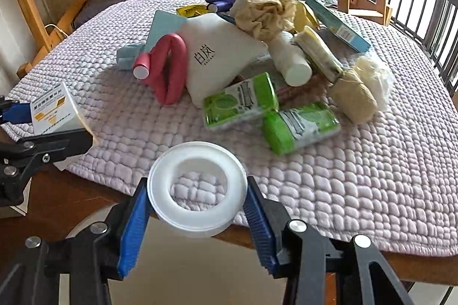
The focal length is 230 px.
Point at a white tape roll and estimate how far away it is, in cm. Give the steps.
Position in the image: (200, 157)
Edges: (169, 225), (224, 148)
Size in the image = √((224 - 169)² + (225 - 148)²) = 95 px
Physical size ≈ 5.0 cm
Distance from the camera = focal length · physical size / size in the image = 230 · 5.0 / 95 = 12.1 cm
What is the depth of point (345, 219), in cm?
14.1
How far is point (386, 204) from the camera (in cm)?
13.8
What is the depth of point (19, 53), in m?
1.375
